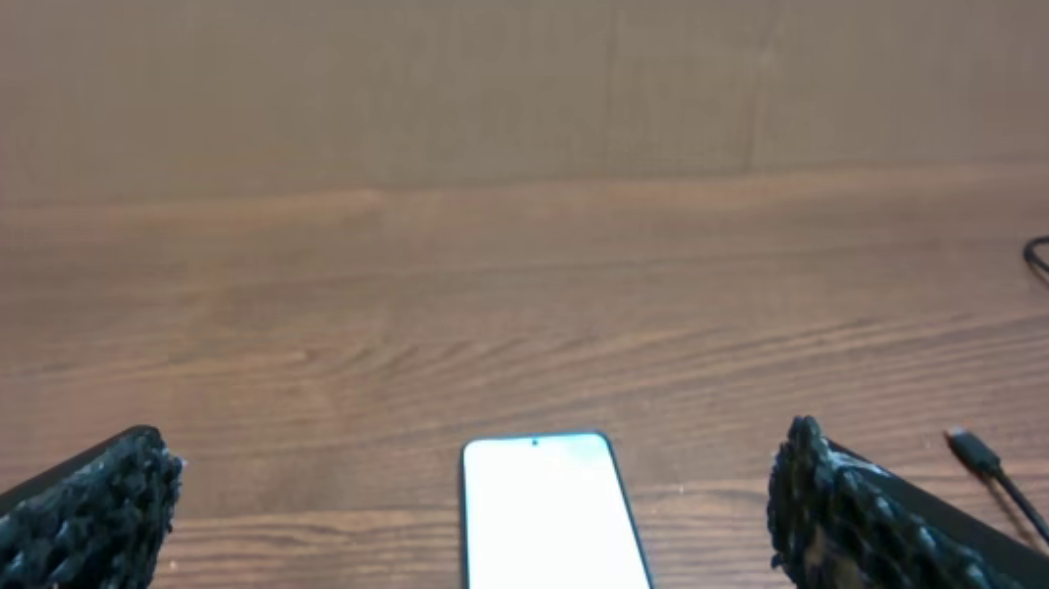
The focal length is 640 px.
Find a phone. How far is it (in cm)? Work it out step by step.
Pixel: (548, 519)
Opposite edges: (462, 510), (629, 510)
Span in pixels = 629 - 462 = 167 px
Real span ≈ 7.6 cm
Depth = focal length · real span / span in pixels = 640 · 7.6 / 167 = 29.1 cm
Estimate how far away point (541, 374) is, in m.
0.382
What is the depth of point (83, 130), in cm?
59.4
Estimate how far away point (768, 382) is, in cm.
37.2
